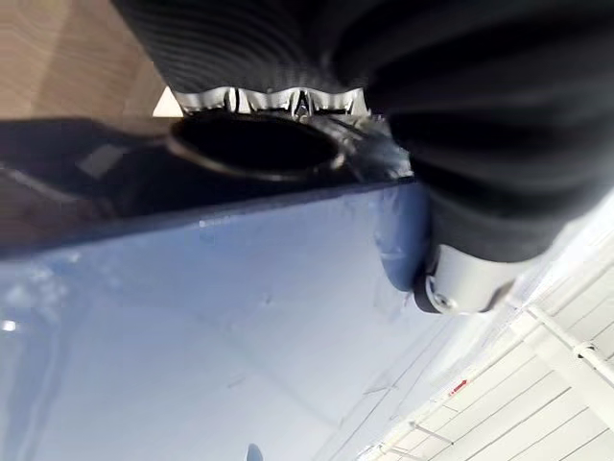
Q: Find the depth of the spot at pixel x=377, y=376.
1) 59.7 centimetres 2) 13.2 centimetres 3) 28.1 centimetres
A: 2
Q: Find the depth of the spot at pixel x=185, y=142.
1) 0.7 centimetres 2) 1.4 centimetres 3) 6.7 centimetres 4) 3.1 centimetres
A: 3
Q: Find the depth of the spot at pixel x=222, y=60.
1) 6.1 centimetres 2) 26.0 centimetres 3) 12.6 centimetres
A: 1
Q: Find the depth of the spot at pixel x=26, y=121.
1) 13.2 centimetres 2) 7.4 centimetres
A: 2
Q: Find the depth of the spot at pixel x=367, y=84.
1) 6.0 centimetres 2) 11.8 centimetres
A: 1
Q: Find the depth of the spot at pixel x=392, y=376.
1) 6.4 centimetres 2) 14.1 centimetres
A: 2
